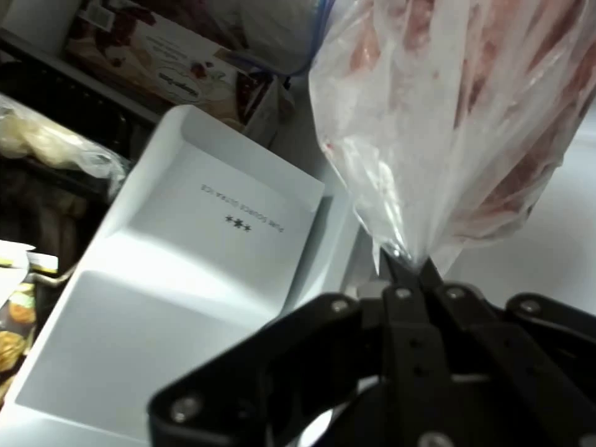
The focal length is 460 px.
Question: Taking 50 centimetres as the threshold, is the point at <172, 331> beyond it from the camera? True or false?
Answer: False

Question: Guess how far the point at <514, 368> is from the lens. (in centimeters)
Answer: 8.8 centimetres

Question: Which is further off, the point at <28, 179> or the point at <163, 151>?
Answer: The point at <28, 179>

